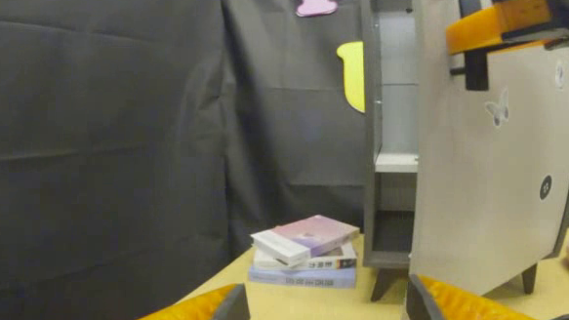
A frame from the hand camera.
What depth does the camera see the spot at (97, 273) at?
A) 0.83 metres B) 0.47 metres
A) 0.83 metres
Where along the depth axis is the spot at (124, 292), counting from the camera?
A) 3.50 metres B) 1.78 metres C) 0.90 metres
C) 0.90 metres
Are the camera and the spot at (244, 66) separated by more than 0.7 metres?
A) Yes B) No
A) Yes
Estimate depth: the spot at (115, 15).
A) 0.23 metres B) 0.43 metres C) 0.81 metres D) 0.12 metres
C) 0.81 metres
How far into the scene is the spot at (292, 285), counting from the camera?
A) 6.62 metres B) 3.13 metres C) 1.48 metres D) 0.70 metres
D) 0.70 metres
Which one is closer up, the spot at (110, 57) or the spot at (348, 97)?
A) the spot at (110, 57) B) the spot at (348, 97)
A) the spot at (110, 57)
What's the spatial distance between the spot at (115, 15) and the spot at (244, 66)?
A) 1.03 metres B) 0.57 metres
B) 0.57 metres
